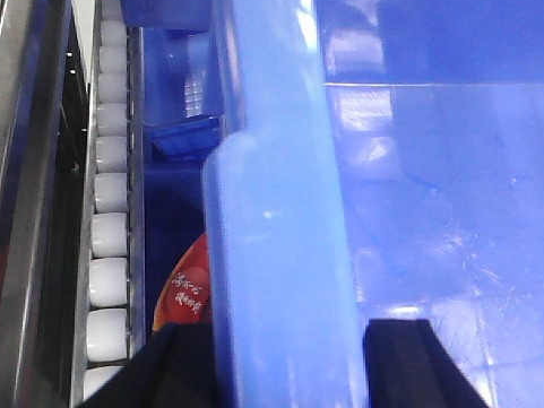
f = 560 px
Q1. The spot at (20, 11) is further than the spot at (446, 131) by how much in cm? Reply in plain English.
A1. By about 16.2 cm.

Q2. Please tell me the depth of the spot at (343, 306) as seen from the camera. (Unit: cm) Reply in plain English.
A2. It's about 8.2 cm away.

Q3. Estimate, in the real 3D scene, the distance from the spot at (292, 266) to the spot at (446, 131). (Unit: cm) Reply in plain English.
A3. I'd say 24.9 cm.

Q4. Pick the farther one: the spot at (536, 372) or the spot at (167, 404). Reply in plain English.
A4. The spot at (536, 372) is further away.

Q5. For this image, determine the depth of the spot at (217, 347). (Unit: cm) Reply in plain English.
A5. 8.7 cm, roughly.

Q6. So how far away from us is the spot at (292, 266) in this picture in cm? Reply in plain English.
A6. Maybe 8.4 cm.

